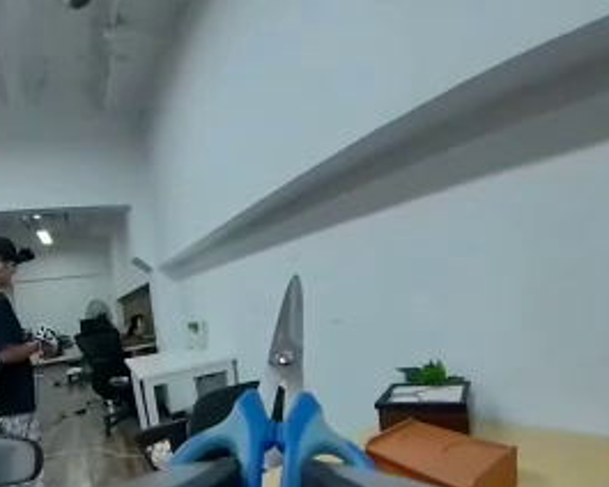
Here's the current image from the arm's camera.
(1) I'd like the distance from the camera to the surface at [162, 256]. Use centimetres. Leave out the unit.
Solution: 300.0
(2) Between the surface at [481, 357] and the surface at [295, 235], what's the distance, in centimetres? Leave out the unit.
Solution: 90.7
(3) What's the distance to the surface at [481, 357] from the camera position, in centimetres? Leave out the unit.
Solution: 82.3
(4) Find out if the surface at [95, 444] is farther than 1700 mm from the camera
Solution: Yes
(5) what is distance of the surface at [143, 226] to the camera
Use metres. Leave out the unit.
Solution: 3.372
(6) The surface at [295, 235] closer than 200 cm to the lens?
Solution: Yes
